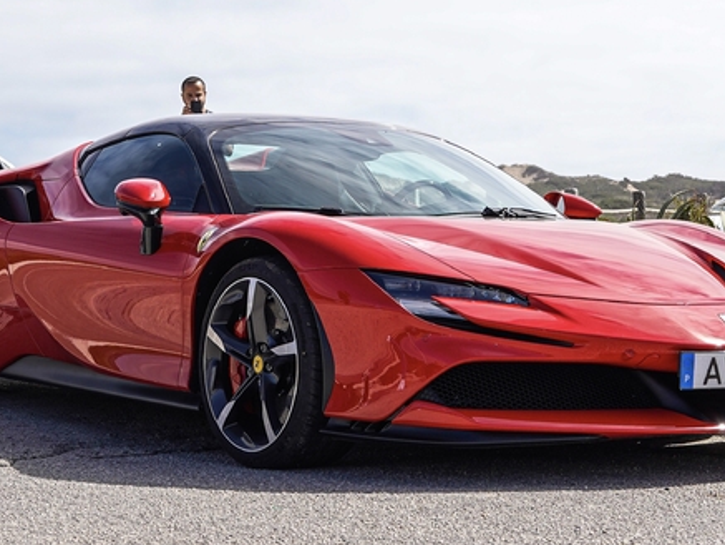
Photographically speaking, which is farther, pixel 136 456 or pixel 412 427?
pixel 136 456

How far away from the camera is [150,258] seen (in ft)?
15.9

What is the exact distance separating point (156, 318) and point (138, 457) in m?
0.50

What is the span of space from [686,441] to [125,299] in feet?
6.78

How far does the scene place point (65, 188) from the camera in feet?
18.7

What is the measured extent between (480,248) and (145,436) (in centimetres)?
163

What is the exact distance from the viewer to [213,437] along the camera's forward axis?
16.4ft

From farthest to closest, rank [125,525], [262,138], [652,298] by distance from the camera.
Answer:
[262,138] > [652,298] > [125,525]

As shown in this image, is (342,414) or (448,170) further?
(448,170)

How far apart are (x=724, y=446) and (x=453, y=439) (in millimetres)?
1353

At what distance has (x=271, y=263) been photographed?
4.32 meters

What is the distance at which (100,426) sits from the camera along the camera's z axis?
5397mm

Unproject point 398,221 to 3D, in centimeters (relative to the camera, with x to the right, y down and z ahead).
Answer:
(12, -16, 448)

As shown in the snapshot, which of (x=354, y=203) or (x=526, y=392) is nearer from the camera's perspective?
(x=526, y=392)

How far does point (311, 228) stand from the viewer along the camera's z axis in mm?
4275

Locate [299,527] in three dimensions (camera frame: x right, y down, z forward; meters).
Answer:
(-0.16, 0.63, 3.42)

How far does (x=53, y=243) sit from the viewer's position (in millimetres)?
5453

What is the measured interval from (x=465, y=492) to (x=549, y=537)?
1.98 ft

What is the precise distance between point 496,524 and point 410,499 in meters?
0.39

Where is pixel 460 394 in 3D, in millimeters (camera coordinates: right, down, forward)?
(281, 350, 3957)

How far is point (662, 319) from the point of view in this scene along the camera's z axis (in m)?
4.05

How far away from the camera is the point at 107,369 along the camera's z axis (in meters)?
5.16

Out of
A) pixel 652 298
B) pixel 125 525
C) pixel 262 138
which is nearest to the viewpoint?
pixel 125 525
